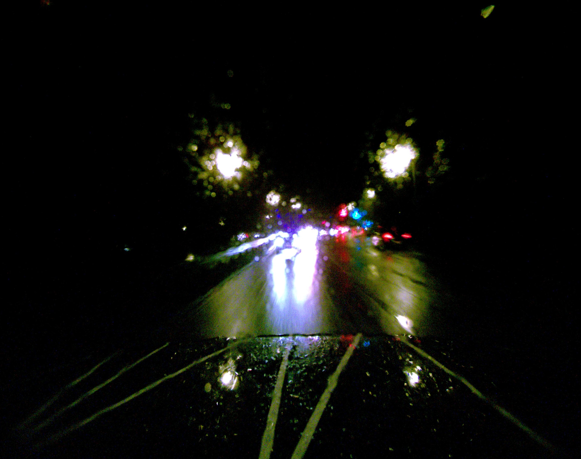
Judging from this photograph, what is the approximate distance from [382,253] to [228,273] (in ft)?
31.6

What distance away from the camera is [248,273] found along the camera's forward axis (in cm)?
788

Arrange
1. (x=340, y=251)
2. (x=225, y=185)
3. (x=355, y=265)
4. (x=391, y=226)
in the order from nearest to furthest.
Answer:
(x=355, y=265) < (x=340, y=251) < (x=225, y=185) < (x=391, y=226)

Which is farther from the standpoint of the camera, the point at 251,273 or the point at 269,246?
the point at 269,246

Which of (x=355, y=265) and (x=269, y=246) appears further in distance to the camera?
(x=269, y=246)

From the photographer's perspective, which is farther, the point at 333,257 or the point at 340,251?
the point at 340,251

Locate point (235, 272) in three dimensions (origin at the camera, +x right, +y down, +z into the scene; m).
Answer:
(-2.05, 1.48, 7.38)

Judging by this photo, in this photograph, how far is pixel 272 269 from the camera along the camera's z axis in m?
8.70

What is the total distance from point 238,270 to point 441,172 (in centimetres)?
2250

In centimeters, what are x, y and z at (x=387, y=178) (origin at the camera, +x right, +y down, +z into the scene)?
(1514, -836, 3232)

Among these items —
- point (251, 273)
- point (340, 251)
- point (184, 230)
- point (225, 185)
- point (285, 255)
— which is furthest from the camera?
point (225, 185)

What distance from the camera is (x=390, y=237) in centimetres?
1331

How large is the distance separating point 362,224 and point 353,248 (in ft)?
141

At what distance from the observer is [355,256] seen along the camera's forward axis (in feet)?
39.7

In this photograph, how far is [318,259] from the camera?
11.1 m

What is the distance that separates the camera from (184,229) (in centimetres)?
1074

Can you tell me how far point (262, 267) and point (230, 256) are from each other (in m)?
1.53

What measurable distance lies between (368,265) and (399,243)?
5.44 metres

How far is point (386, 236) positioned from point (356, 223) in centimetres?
4502

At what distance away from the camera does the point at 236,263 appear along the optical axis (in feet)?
29.9

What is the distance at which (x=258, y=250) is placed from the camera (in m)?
15.0

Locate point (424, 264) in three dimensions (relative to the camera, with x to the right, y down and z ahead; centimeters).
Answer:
(1403, 344, 2160)

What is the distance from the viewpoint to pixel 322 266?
353 inches
